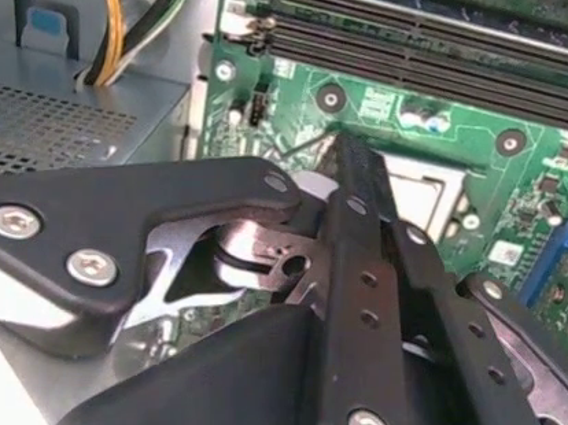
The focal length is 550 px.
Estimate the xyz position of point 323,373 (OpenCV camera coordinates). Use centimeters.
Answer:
(0.5, 2.1, 7.2)

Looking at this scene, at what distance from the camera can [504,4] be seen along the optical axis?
19.1 cm

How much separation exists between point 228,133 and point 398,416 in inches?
6.99

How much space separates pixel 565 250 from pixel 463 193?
1.95 inches

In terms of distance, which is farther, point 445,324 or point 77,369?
point 445,324

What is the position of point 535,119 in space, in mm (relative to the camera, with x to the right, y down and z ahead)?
(98, -36, 206)

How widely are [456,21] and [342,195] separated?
7.9 centimetres

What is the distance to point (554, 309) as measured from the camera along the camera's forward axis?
0.734 feet

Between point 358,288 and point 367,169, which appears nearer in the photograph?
point 358,288

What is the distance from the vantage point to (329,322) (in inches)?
3.22

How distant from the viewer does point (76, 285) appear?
0.233 ft

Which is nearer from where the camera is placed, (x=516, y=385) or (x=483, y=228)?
(x=516, y=385)

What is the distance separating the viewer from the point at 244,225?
115 millimetres

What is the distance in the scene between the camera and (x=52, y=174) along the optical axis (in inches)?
3.41

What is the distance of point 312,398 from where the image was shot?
70 mm

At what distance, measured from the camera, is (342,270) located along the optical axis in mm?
95

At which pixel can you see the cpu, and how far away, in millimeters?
(435, 202), 229 millimeters
